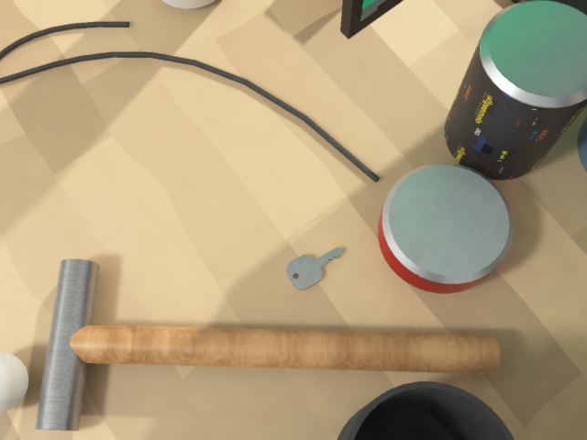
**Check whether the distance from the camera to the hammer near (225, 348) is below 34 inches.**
Yes

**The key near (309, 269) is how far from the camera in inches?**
17.1

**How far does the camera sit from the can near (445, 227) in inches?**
16.2

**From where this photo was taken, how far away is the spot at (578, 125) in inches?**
18.6

